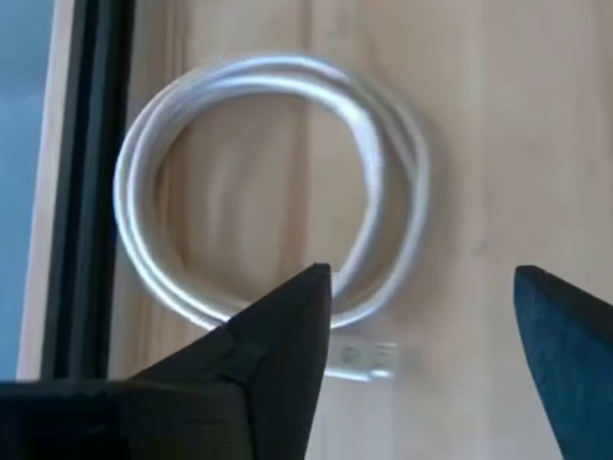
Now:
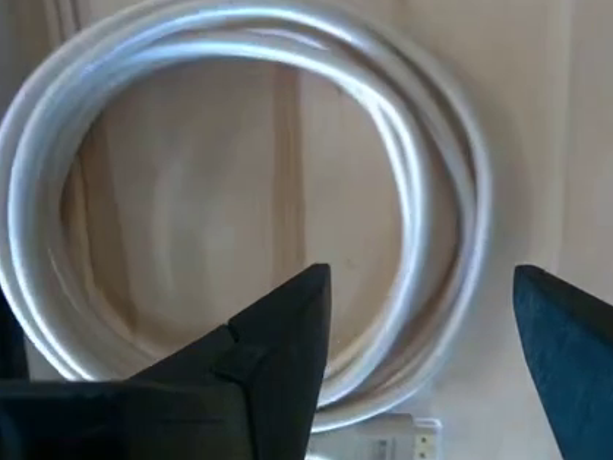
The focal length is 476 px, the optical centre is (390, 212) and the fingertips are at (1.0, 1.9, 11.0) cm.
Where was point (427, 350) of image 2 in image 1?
[382, 278]
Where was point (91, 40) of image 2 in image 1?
[185, 82]
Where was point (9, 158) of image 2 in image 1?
[131, 153]
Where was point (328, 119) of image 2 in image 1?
[325, 129]
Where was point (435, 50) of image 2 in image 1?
[394, 91]
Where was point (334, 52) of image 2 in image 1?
[330, 88]
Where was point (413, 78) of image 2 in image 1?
[379, 105]
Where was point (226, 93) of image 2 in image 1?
[263, 113]
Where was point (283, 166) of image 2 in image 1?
[295, 157]
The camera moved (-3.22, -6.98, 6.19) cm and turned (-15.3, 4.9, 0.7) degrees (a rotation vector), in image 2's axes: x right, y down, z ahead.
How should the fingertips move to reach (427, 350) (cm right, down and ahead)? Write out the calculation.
Match in image 1: (382, 278)
Lens distortion: small
Without the rotation = (382, 278) rotated by (15.3, -4.9, -0.7) degrees = (341, 150)
Disparity in y = 150 - 350 = -200 px
Pixels from centre = 150 - 212 = -62 px
Depth = (focal length * move down - pixels from centre * move ahead) / disparity = (476 * (-6.98) - (-62) * 6.19) / (-200) = (-3322.48 - (-383.78)) / (-200) = -2938.7 / (-200) = 14.7 cm
Right of the camera = (x - centre x) * depth / focal length = (427 - 390) * 14.7 / 476 = 1.1 cm
Down from the camera = (y - centre y) * depth / focal length = (350 - 212) * 14.7 / 476 = 4.3 cm
Offset = (right, down, depth) - fingertips = (1.1, 4.3, 14.7) - (1.0, 1.9, 11.0) = (0.1, 2.4, 3.7) cm
If I closed now, would that point be between the fingertips? no
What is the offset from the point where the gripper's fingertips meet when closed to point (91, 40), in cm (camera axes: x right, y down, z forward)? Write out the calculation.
Match in image 1: (185, 82)
Lens distortion: small
Without the rotation = (185, 82) rotated by (15.3, -4.9, -0.7) degrees = (103, -76)
Disparity in y = -76 - 40 = -116 px
Pixels from centre = -76 - 212 = -288 px
Depth = (focal length * move down - pixels from centre * move ahead) / disparity = (476 * (-6.98) - (-288) * 6.19) / (-116) = (-3322.48 - (-1782.72)) / (-116) = -1539.76 / (-116) = 13.3 cm
Right of the camera ~ -8.5 cm
Down from the camera ~ -4.9 cm
Offset = (right, down, depth) - fingertips = (-8.5, -4.9, 13.3) - (1.0, 1.9, 11.0) = (-9.5, -6.8, 2.3) cm
If I closed now, would that point be between the fingertips? no
